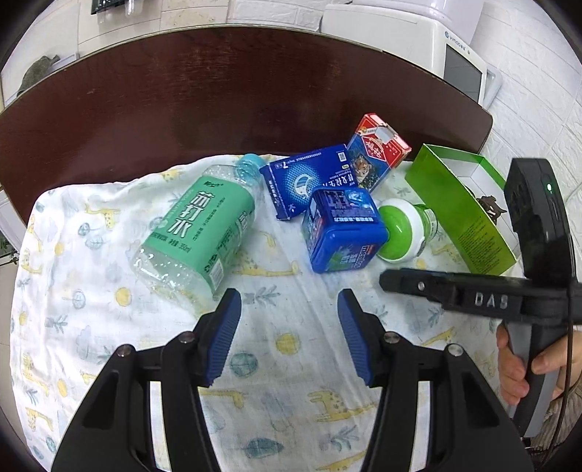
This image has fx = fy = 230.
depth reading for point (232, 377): 12.3 centimetres.
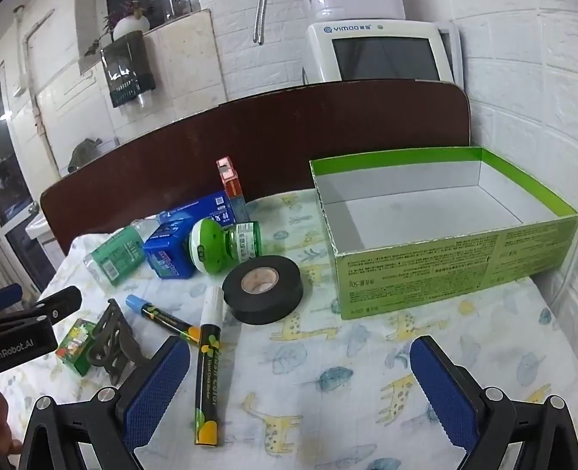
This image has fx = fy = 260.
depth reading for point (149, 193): 36.7 centimetres.
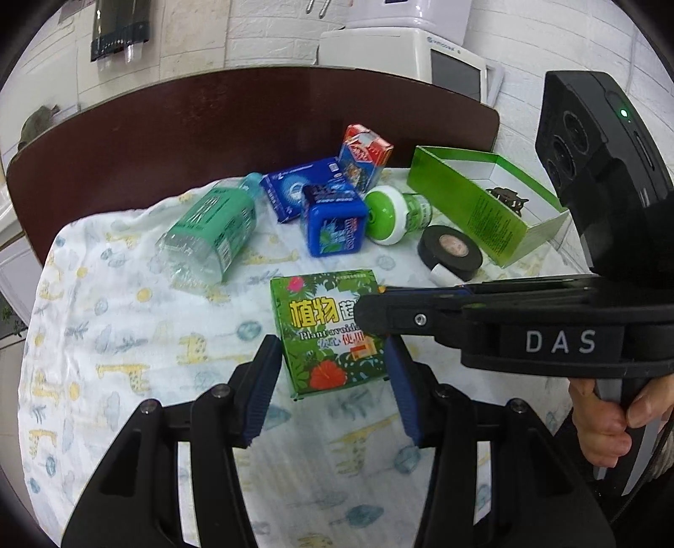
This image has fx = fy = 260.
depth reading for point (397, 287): 20.4 centimetres.
